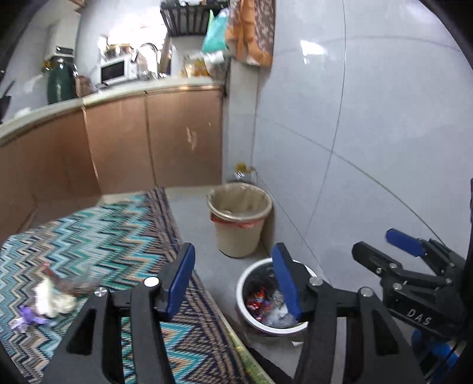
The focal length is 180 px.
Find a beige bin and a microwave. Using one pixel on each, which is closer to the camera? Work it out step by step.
Beige bin: at (239, 220), depth ≈ 66.8 cm
Microwave: at (113, 70), depth ≈ 99.2 cm
Depths: 66.8 < 99.2
Closer to the camera: beige bin
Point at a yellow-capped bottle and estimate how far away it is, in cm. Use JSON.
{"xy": [243, 170], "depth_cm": 91.4}
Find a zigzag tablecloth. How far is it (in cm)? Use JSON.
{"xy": [112, 236], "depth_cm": 29.9}
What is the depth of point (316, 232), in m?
0.487
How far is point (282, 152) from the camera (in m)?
0.649
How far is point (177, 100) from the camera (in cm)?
89.0
